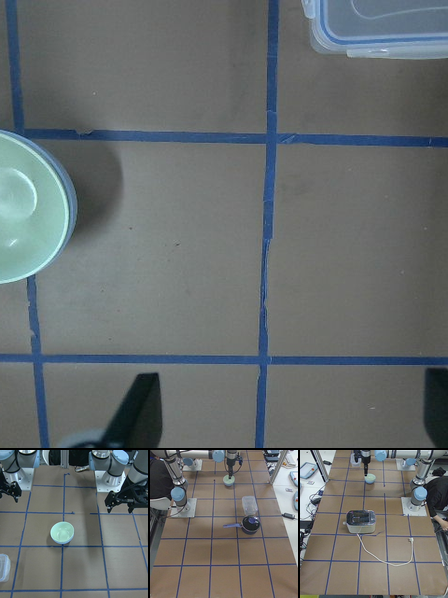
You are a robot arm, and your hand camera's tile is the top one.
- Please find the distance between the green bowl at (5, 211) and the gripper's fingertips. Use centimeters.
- Distance is 38.1 cm.
